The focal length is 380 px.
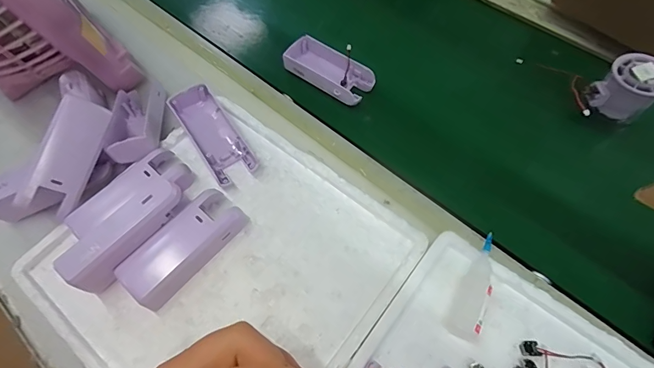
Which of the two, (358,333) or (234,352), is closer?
(234,352)

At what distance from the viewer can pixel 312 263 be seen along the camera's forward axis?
1.097 ft

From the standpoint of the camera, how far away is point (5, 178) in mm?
341

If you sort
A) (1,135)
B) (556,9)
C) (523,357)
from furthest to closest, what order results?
(556,9)
(1,135)
(523,357)

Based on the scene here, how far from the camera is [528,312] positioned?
1.007 ft

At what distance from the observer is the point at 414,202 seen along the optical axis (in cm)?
38.1

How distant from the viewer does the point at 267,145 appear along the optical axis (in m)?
0.390

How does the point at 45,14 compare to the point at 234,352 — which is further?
the point at 45,14

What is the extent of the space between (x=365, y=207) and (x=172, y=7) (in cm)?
182.2

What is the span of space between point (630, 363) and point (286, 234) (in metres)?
0.286

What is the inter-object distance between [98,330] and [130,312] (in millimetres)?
27

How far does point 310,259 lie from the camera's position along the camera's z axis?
0.336m

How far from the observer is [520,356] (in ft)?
0.955

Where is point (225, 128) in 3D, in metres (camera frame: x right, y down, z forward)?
(-0.106, -0.058, 0.393)

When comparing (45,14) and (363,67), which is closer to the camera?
(45,14)

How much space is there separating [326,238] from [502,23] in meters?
0.394

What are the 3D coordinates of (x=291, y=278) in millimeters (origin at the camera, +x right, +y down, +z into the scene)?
(-31, 82, 329)

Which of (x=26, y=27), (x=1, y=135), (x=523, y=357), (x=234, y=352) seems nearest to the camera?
(x=234, y=352)

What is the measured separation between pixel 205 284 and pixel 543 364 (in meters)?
0.275

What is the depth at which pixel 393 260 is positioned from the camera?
0.328 metres

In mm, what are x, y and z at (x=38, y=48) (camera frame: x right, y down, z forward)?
(-268, -126, 351)

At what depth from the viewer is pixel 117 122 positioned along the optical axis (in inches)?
15.96

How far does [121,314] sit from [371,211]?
0.763 feet
